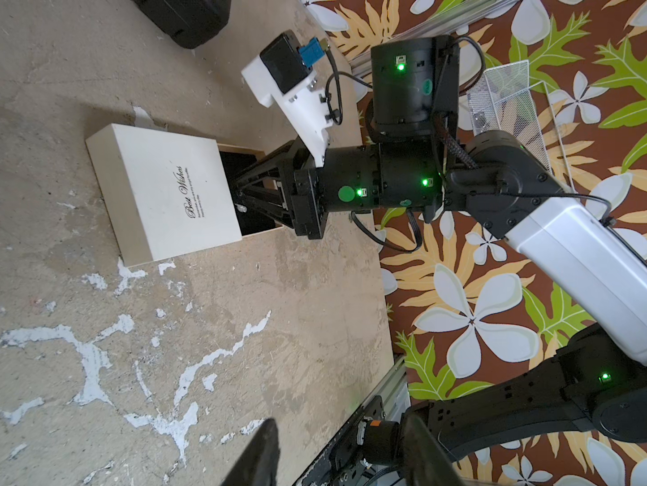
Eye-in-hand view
The camera depth at the white paint fleck at pixel column 186, row 378 is 26.4 cm.
The TCP must translate sideways to align with the white paint fleck at pixel column 186, row 378, by 14.0 cm to the left.
